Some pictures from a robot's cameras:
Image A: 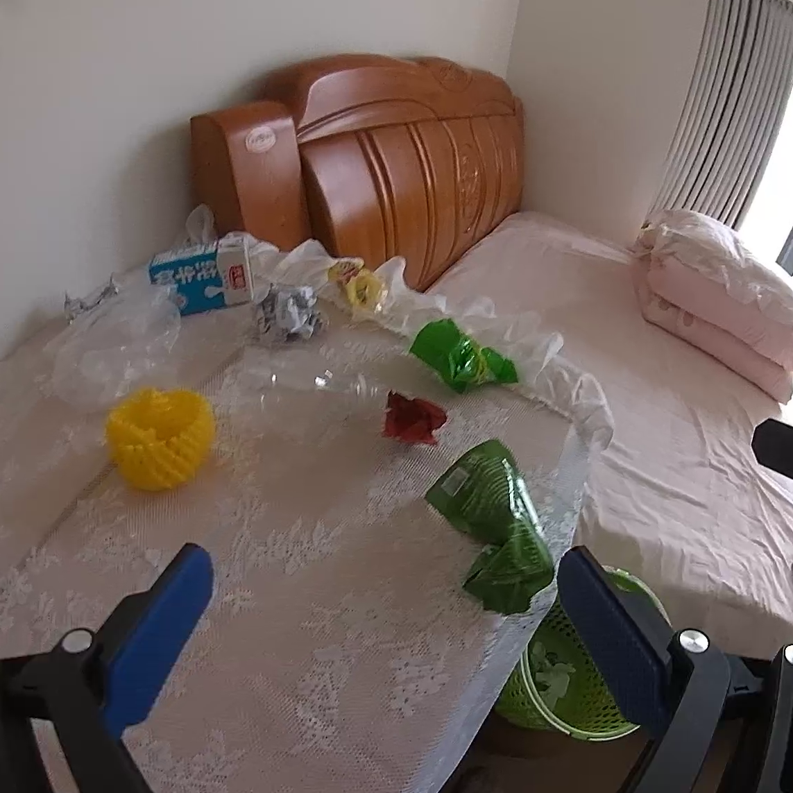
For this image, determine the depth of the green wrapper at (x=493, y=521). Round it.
0.26 m
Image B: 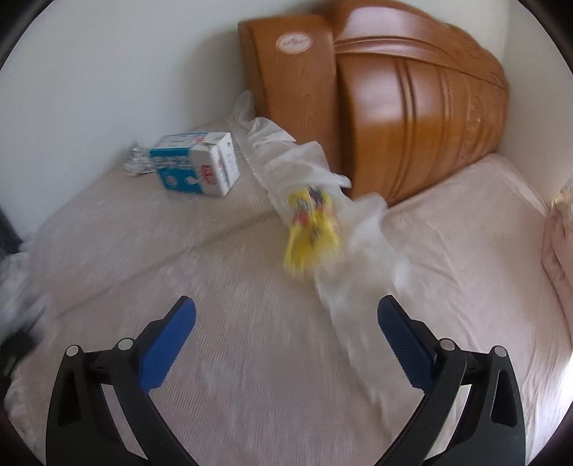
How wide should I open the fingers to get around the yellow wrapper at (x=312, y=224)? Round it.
0.04 m
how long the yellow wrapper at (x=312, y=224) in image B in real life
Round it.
0.08 m
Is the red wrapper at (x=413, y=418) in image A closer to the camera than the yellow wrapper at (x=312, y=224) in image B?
no
